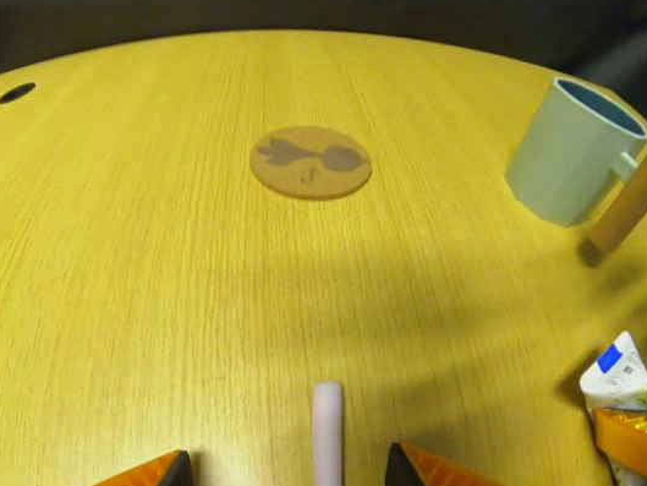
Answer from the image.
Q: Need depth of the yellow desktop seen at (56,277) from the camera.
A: 17.2 centimetres
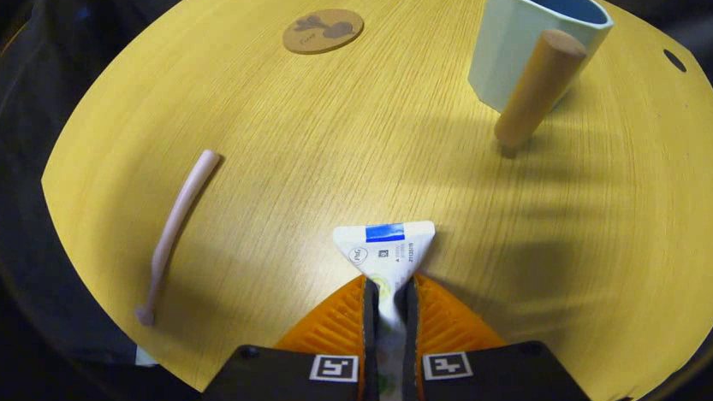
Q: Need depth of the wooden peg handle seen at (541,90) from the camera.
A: 9.3 centimetres
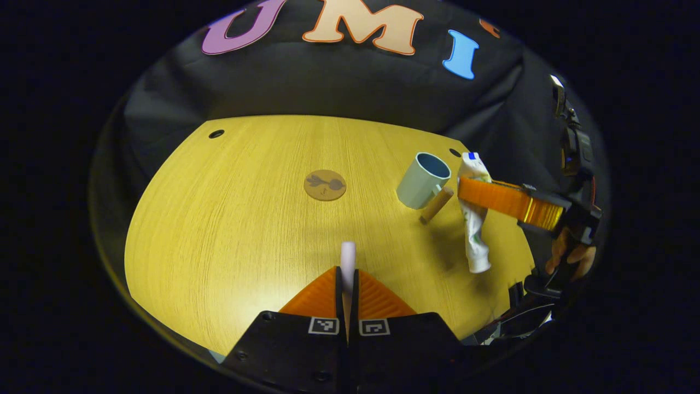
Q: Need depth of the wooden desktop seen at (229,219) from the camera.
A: 24.6 centimetres
